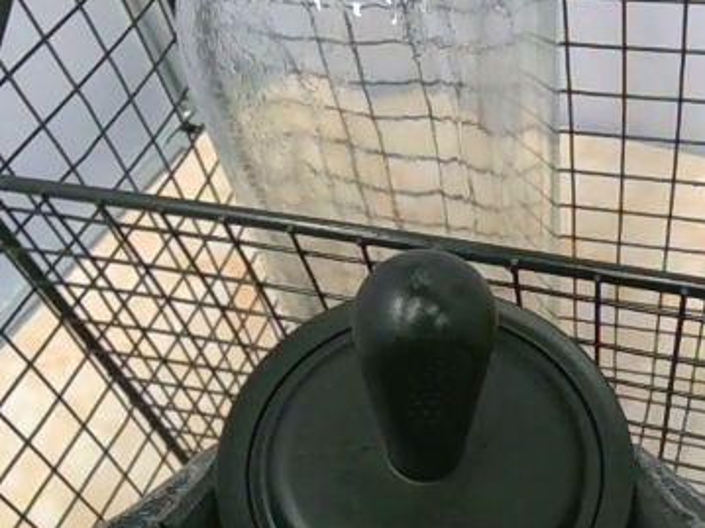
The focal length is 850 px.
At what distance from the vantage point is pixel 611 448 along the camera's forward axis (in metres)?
0.113

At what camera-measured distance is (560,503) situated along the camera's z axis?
0.353 ft

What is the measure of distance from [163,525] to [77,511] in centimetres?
27.3

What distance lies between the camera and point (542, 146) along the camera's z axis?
0.495ft

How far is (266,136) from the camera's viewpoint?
0.485 ft

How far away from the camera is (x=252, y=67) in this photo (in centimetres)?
14.1

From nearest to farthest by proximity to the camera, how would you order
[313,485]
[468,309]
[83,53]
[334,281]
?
[468,309], [313,485], [334,281], [83,53]

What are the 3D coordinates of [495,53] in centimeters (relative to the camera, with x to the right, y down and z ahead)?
(2.3, -3.2, 13.4)

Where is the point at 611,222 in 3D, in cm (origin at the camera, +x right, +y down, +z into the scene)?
(12.0, -1.9, 38.5)

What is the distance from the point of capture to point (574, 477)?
4.32 inches

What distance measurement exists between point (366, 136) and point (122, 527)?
0.070m

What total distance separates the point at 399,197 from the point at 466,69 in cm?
2.5

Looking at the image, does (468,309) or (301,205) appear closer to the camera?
(468,309)

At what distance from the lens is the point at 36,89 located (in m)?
0.500

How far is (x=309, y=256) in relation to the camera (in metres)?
0.156

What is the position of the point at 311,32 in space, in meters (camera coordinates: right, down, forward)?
(-0.006, -0.034, 0.133)

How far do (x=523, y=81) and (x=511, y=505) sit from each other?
0.069 meters

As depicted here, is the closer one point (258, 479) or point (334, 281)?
point (258, 479)

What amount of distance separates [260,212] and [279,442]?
1.90 inches

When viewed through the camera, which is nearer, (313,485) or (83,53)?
(313,485)

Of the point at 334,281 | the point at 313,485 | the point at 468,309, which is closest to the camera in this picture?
the point at 468,309

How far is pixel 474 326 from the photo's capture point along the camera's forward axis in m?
0.085

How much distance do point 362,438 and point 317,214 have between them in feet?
0.169
